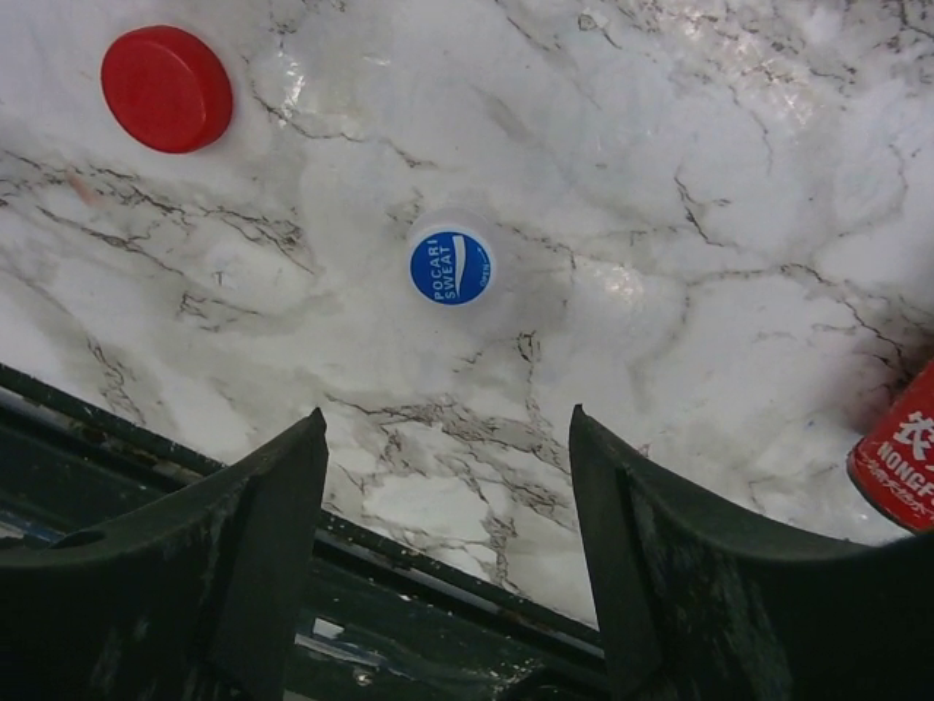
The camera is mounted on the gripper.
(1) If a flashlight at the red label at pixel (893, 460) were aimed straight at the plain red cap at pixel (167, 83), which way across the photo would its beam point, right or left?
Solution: left
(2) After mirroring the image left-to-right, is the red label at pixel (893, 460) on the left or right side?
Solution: left
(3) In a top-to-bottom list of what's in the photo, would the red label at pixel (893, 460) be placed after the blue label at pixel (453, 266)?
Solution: yes
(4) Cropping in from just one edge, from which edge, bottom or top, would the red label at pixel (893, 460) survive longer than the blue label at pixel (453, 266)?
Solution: top
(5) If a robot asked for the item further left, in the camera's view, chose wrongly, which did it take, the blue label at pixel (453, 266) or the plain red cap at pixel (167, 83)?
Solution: the blue label
